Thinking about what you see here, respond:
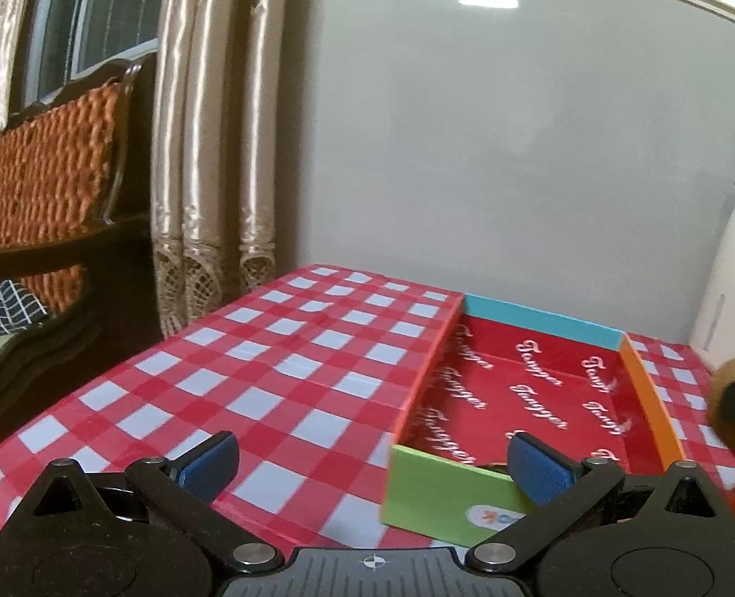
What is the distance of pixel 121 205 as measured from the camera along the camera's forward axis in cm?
63.5

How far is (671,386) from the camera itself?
0.35 m

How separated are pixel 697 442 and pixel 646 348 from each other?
0.654 ft

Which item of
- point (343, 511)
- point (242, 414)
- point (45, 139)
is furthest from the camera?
point (45, 139)

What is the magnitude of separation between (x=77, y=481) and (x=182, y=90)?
62.2cm

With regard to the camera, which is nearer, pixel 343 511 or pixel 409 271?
pixel 343 511

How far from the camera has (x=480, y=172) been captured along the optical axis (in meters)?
0.56

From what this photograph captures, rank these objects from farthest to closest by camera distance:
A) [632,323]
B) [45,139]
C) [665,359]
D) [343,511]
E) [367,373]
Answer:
[45,139]
[632,323]
[665,359]
[367,373]
[343,511]

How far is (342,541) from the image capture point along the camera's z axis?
0.595ft

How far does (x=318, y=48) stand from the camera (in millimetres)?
587

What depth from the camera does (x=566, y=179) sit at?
0.51 m

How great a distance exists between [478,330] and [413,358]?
0.227ft

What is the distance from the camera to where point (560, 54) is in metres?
0.46

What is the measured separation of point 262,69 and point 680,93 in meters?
0.61

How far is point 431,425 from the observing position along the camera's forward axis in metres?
0.28

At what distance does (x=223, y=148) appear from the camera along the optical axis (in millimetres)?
575

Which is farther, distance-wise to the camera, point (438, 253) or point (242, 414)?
point (438, 253)

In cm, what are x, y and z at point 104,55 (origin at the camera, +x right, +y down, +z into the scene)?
(-90.2, -86.8, 102.1)

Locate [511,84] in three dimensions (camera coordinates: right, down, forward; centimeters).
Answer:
(20.1, -30.9, 50.2)

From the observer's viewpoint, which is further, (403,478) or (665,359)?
(665,359)

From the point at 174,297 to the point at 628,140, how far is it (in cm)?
72.5

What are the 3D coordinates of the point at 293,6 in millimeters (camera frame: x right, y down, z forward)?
(-128, -512, 575)

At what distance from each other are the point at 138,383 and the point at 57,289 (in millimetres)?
573
